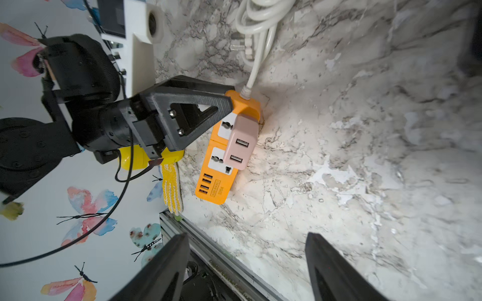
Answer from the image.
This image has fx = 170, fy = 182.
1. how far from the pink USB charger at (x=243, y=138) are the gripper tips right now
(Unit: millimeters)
88
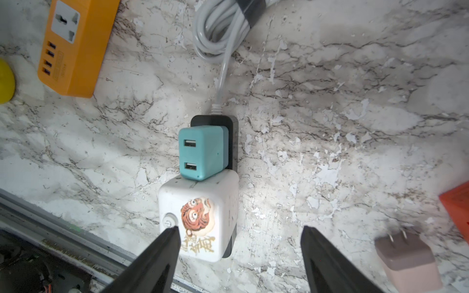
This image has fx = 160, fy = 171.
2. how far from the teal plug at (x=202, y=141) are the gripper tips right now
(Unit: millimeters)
72
